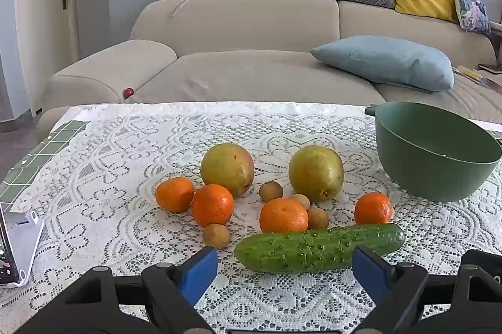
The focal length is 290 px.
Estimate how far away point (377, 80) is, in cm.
83.7
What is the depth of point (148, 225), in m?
0.30
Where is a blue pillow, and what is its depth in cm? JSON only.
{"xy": [403, 63], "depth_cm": 76.0}
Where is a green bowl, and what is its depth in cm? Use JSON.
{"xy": [453, 149], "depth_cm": 43.2}
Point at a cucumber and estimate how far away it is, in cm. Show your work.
Location: (314, 249)
Endpoints: (318, 230), (321, 270)
Apparent size = sqrt((321 - 318)^2 + (270 - 230)^2) = 40 px
Real size: about 3.6 cm
Depth = focal length * real size / apparent size = 290 * 3.6 / 40 = 26.1 cm
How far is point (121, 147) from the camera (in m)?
0.44
